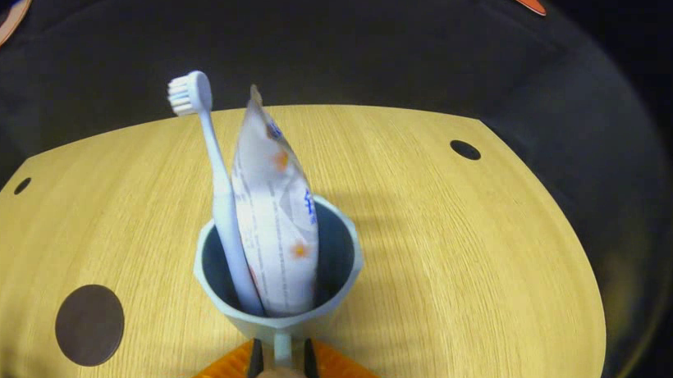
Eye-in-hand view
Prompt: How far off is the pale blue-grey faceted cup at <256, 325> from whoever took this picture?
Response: 10.0 centimetres

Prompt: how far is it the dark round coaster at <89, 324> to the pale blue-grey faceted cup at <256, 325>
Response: 19.1 centimetres

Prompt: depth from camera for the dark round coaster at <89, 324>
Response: 13.2 centimetres

